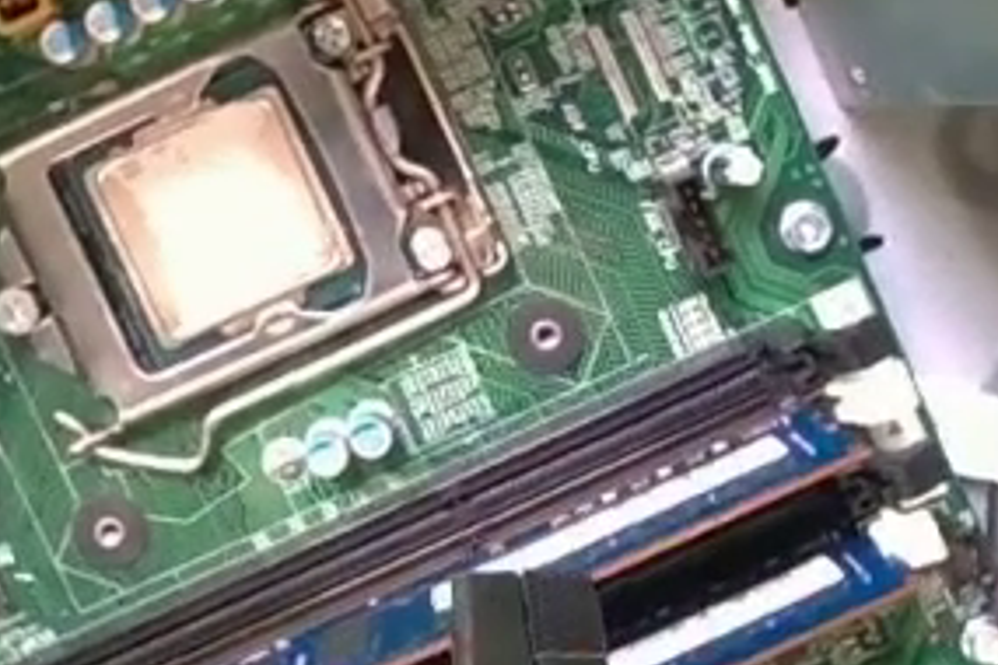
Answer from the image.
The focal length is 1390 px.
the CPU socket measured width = 70 mm
